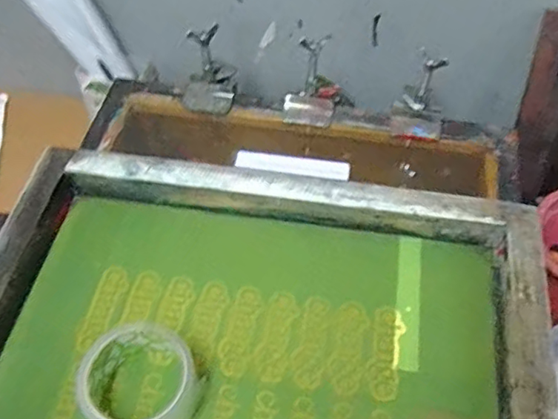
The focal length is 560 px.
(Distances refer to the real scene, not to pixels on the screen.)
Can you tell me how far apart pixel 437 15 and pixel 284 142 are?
253 mm

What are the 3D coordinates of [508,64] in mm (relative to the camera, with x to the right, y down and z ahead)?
(302, -190, 743)

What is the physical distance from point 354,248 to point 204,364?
19.1 centimetres

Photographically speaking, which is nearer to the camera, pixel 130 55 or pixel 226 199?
pixel 226 199

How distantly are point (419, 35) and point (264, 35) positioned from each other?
20.6cm

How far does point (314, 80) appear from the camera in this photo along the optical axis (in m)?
0.682

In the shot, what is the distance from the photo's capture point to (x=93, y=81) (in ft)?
2.695

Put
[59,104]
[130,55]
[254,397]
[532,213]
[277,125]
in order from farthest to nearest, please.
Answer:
[59,104], [130,55], [277,125], [532,213], [254,397]

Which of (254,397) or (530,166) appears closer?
(254,397)

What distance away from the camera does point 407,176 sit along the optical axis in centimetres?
76.8

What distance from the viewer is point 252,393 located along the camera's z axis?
1.597ft

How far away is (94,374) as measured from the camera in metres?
0.460

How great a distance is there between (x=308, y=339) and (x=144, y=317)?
0.516 feet

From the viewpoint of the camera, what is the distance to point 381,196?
56.5cm

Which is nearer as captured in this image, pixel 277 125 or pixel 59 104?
pixel 277 125

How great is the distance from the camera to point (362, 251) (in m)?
0.575

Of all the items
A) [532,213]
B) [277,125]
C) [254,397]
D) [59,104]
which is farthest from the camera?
[59,104]

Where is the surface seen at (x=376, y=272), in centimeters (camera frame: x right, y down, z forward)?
(9.8, 6.3, 55.9)

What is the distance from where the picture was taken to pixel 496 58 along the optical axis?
739 mm

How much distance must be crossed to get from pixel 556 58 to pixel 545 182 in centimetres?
15.4

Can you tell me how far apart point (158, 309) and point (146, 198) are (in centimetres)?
12.3

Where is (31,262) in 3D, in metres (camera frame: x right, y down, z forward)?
(-0.239, 0.052, 0.546)

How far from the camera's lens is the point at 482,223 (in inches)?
21.70
